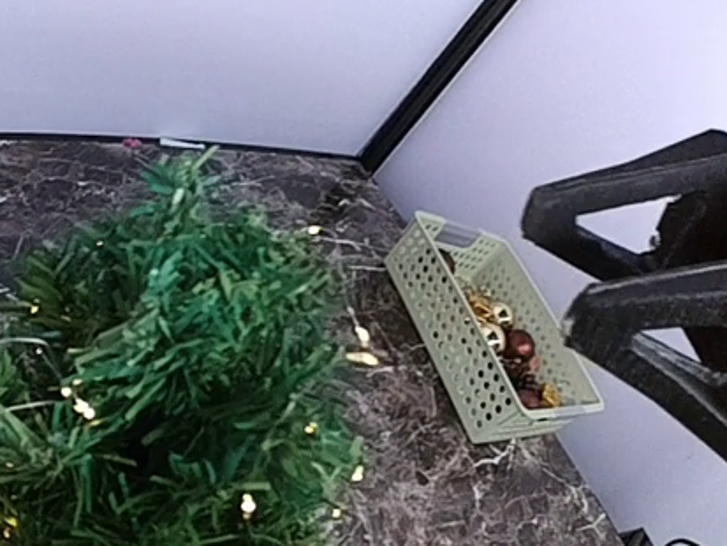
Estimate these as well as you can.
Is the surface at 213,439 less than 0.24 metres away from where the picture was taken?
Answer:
yes
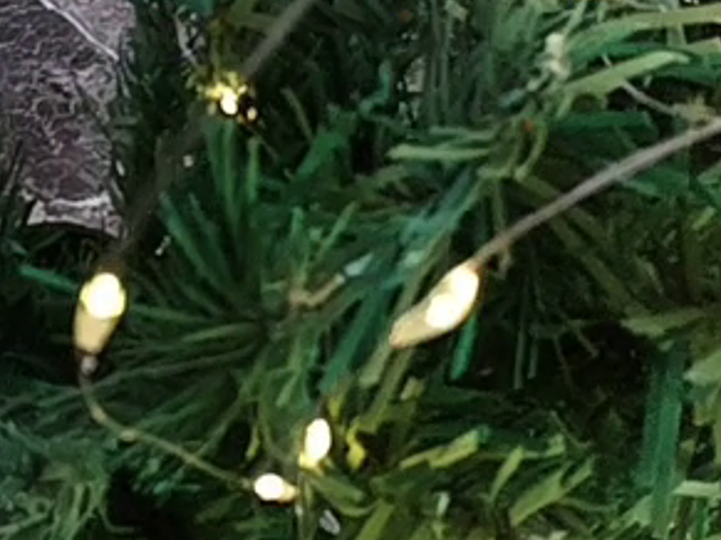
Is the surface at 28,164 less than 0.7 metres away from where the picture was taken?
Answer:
yes
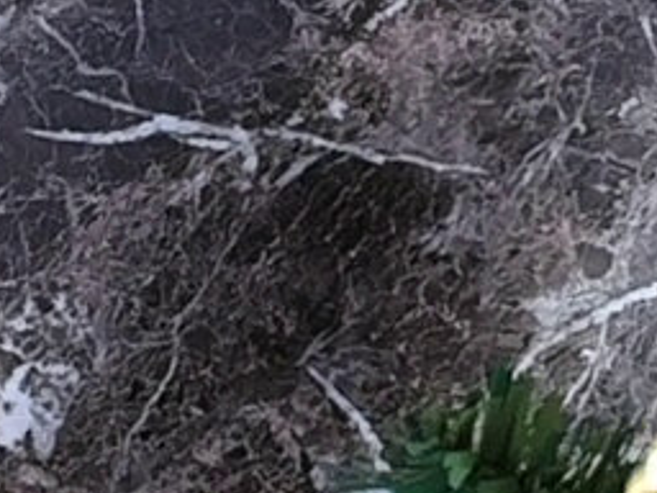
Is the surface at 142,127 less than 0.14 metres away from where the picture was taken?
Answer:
no
